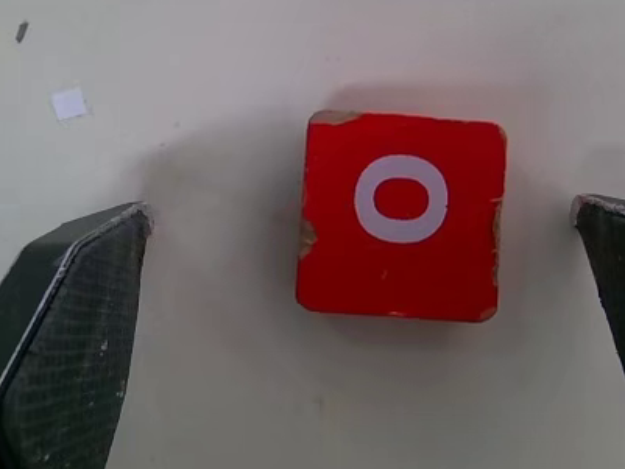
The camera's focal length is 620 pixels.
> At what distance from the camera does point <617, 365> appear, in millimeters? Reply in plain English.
Measured from the camera, point <617, 365> is 101mm away.
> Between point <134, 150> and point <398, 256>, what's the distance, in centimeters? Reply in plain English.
The estimated distance from point <398, 256> to point <134, 150> is 5.0cm.
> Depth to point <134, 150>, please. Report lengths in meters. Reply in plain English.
Measured from the camera, point <134, 150> is 0.108m away.
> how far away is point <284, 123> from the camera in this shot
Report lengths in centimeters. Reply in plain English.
Point <284, 123> lies at roughly 10.7cm from the camera.
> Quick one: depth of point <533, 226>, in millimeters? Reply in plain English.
Point <533, 226> has a depth from the camera of 106mm.
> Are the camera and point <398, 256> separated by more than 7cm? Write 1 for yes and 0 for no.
1
